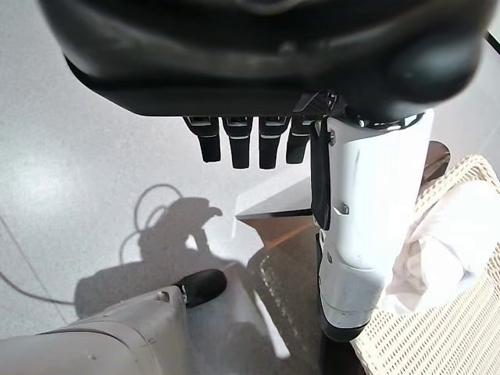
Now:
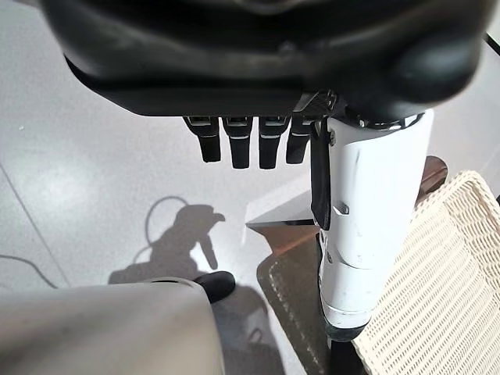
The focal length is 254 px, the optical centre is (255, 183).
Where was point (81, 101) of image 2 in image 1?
[54, 83]
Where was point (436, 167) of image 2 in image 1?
[438, 153]
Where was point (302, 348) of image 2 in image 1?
[295, 344]
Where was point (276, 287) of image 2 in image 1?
[267, 282]
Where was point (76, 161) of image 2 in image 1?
[49, 149]
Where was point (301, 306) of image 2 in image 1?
[294, 301]
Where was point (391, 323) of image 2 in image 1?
[392, 321]
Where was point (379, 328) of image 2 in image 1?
[380, 327]
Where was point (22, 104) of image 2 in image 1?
out of view
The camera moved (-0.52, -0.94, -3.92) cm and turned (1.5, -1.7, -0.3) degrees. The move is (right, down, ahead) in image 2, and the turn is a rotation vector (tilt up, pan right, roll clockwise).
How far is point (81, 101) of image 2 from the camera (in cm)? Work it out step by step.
Same point in image 1: (54, 83)
Lens distortion: small
Corrected for the turn = (54, 83) rotated by (-1.5, 1.7, 0.3) degrees = (68, 92)
Parallax in x = 68 − 81 = -13 px
Pixels from centre = 68 − 255 = -187 px
Depth = (focal length × move right − pixels from centre × move ahead) ÷ parallax = (254 × (-0.52) − (-187) × (-3.92)) ÷ (-13) = (-132.08 − 733.04) ÷ (-13) = -865.12 ÷ (-13) = 66.5 cm
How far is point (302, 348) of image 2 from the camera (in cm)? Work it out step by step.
Same point in image 1: (295, 344)
Lens distortion: small
Corrected for the turn = (295, 344) rotated by (-1.5, 1.7, 0.3) degrees = (303, 355)
Parallax in y = 355 − 348 = 7 px, too small to triangulate
Estimated depth ≈ 61.4 cm
